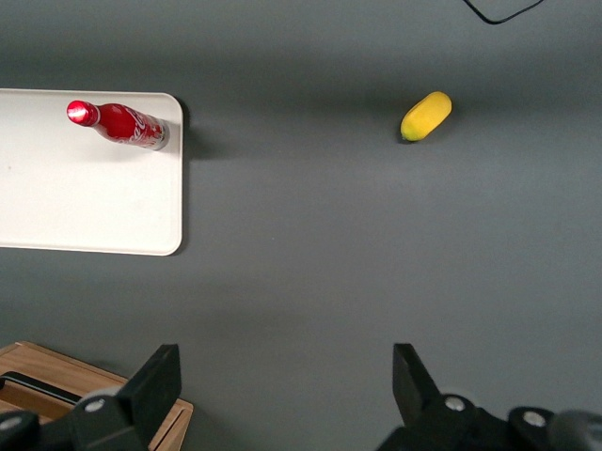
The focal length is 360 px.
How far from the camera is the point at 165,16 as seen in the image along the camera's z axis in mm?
577

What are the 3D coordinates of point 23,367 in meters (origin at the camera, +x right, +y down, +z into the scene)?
(-0.451, 0.227, 0.574)

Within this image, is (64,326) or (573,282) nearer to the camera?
(573,282)

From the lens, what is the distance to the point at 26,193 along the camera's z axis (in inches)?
24.17

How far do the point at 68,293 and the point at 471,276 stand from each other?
2.277ft

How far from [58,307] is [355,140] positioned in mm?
590

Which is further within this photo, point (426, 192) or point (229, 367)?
point (229, 367)

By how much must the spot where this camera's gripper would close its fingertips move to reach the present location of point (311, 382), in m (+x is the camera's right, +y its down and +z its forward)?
(0.021, 0.220, 0.473)

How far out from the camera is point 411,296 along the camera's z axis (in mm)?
606

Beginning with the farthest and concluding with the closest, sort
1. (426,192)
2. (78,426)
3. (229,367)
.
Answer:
(229,367) → (426,192) → (78,426)

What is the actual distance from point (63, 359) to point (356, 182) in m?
0.59

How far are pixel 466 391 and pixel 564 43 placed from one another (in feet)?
1.92

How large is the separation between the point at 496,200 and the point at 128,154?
609 mm

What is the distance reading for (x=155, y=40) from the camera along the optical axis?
1.907ft

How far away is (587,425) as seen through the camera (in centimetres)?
8.6

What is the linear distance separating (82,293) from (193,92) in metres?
0.40

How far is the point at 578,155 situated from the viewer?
0.57m

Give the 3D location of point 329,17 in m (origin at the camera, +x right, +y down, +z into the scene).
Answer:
(0.038, -0.329, 0.567)

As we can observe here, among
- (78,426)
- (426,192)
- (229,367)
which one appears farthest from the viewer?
(229,367)

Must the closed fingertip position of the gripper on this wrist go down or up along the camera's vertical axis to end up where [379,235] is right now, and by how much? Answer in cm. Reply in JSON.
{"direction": "up", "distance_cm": 3.8}

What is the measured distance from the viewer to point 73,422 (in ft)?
0.30

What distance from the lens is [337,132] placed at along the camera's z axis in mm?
584

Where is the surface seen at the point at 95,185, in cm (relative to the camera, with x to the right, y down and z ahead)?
(-35.4, -6.8, 60.7)

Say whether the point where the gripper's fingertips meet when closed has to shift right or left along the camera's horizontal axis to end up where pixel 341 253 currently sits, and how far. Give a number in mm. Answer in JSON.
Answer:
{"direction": "right", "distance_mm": 70}

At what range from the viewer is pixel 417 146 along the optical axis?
22.90 inches

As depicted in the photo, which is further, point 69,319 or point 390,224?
point 69,319

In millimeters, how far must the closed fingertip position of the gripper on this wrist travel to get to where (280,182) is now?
459
